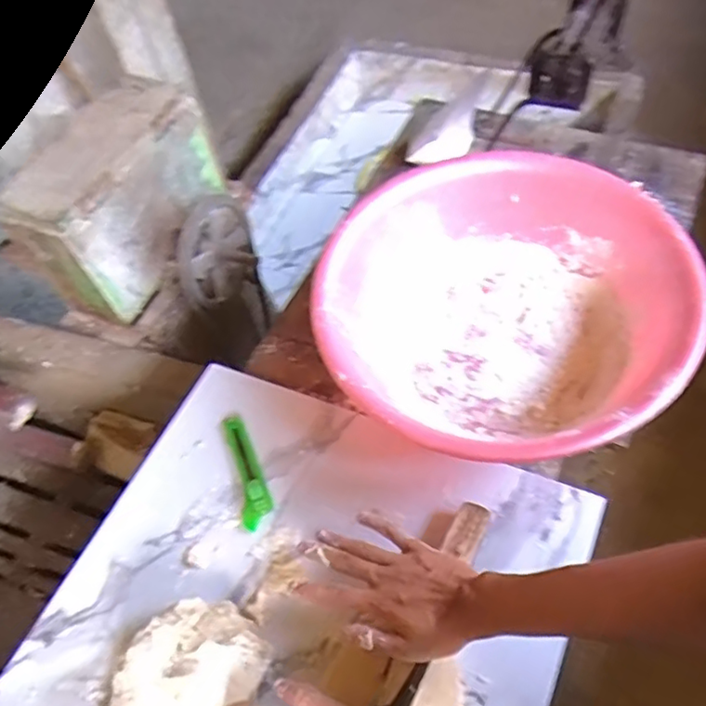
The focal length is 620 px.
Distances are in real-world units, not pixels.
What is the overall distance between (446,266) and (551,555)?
0.390 m

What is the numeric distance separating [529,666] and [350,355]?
35.4cm

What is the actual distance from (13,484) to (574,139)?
3.827ft

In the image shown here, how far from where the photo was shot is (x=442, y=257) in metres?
0.822

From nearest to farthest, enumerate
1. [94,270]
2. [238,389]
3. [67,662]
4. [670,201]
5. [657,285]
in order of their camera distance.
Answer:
[67,662] < [657,285] < [238,389] < [670,201] < [94,270]

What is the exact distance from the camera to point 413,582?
1.787 feet

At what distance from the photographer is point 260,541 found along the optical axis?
2.149 feet

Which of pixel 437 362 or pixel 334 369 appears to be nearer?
pixel 334 369

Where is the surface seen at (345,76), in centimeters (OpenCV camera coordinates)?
(-2.4, -103.8, 239.1)

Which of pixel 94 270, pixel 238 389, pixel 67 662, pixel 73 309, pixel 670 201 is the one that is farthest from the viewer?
pixel 73 309

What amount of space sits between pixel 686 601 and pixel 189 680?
39.8 centimetres

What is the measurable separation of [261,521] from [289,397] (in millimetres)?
161

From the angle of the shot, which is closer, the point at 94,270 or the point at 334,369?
the point at 334,369

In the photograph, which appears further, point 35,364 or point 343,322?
point 35,364

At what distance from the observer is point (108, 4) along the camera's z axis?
1.677 m

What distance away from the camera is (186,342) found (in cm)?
116.6

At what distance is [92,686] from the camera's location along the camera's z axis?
0.603 m

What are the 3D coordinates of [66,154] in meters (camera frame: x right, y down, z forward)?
(-0.432, -0.300, 0.990)

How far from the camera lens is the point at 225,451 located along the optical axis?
28.45 inches

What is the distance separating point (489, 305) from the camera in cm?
79.7

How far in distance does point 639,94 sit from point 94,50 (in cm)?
165.9

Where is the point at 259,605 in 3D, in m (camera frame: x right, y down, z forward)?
(-0.092, 0.251, 0.612)

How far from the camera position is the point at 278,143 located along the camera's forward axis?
2237 mm
